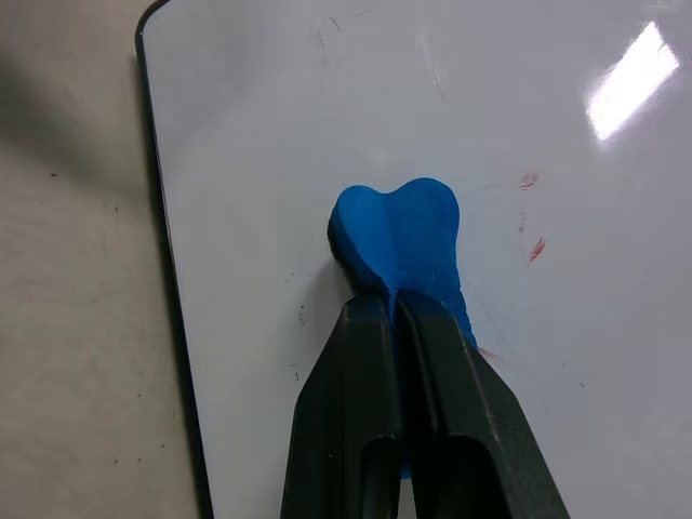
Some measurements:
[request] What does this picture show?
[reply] It shows a dark gripper pinching a blue object above a shiny white board with a black edge, which lies on a beige surface.
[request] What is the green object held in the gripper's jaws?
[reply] The held object is blue, not green.
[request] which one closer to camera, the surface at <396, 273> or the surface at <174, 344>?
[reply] The surface at <396, 273>
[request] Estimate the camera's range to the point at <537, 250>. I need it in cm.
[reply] 10.9 centimetres
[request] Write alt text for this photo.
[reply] A black gripper holds a soft-looking blue object over a glossy white board with a few red smudges.
